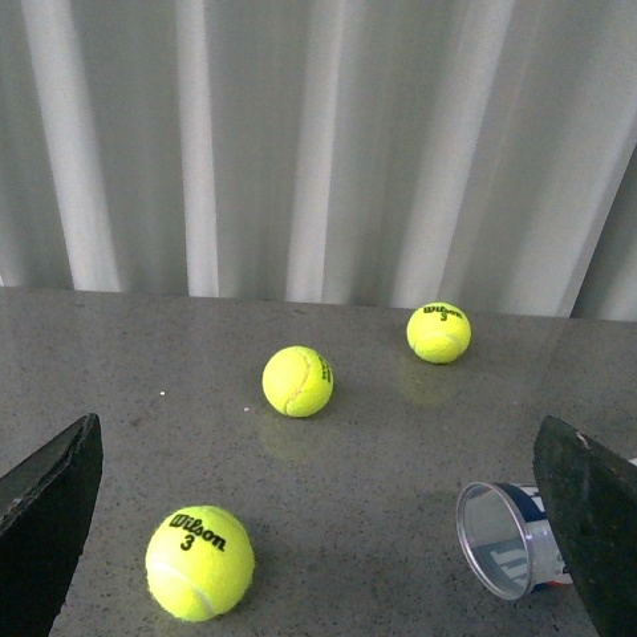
1. If the ball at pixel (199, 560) were pushed sideways toward the image's nearest edge, would it go left or right?
Left.
2. Which side should I shove the ball from, left or right, so it slides out of the frame across the more distant side edge?
Left.
